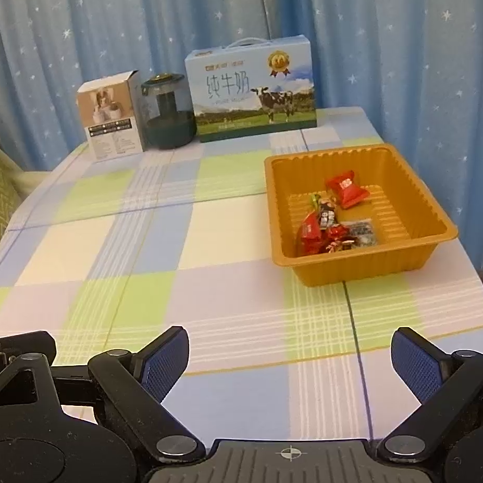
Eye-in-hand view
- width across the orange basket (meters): 0.216
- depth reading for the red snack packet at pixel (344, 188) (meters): 0.601
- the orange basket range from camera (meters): 0.538
